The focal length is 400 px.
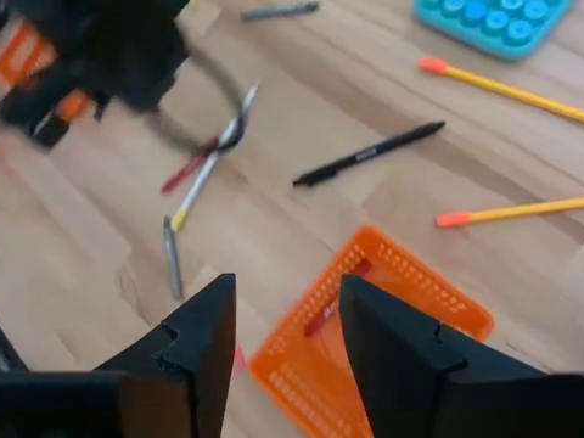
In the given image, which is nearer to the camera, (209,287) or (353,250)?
(209,287)

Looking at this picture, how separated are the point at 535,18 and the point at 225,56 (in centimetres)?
28.9

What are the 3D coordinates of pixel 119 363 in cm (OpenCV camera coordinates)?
(-2.7, 2.2, 5.8)

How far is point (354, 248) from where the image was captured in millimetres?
328

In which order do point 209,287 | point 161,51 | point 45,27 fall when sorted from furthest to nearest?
point 161,51 → point 45,27 → point 209,287

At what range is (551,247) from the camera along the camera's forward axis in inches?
12.96

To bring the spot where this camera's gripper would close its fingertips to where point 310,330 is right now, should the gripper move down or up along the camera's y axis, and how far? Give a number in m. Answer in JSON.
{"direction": "down", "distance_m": 0.081}

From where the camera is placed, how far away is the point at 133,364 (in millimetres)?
57

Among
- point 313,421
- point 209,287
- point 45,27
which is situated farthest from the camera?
point 313,421

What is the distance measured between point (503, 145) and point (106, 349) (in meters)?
0.436

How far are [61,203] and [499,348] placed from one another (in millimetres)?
482

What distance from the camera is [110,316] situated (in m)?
0.415

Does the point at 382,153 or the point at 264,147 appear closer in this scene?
the point at 382,153

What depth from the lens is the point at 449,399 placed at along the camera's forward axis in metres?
0.060

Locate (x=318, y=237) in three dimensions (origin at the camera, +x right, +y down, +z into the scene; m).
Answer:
(0.023, 0.018, 0.376)

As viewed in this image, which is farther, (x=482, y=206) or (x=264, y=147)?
(x=264, y=147)

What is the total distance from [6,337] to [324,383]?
389mm

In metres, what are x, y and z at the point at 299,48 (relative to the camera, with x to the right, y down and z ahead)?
(0.007, -0.179, 0.415)

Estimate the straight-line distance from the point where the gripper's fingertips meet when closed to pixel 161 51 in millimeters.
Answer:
212

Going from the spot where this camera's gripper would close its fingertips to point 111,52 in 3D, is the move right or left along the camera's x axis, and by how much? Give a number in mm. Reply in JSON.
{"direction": "left", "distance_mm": 98}

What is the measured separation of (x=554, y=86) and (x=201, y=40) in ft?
1.152

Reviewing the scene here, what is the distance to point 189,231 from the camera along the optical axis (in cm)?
40.9

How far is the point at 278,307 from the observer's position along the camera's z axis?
1.223 feet

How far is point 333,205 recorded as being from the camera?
0.377 m

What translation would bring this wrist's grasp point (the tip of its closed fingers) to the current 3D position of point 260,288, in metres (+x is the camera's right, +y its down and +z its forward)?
(-0.031, 0.048, 0.270)

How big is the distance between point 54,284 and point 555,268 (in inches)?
19.78

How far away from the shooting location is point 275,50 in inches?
16.62
